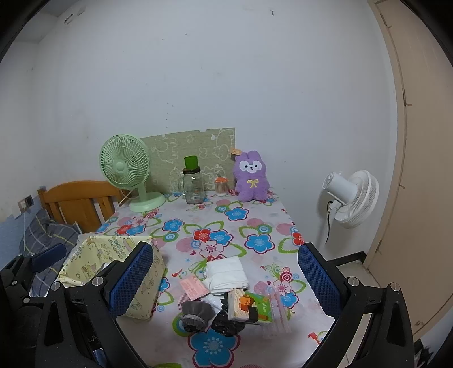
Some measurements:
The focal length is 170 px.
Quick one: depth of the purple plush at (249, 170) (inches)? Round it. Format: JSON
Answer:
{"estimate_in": 27}
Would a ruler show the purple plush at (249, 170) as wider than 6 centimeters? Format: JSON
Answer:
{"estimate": true}
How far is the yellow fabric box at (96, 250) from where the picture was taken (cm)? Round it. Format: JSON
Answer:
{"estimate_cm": 34}
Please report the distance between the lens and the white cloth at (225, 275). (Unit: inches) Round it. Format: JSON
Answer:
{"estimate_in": 12}
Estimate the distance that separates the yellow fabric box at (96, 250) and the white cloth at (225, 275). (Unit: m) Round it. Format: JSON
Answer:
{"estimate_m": 0.34}
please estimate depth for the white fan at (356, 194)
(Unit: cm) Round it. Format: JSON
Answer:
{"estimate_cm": 61}
